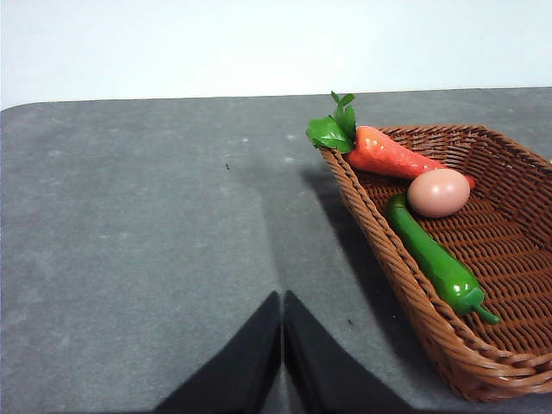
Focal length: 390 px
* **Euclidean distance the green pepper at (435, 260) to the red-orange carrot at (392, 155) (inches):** 5.2
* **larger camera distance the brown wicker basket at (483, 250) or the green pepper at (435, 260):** brown wicker basket
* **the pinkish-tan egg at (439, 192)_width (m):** 0.053
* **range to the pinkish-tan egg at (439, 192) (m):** 0.346
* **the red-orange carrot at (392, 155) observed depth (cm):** 37.3
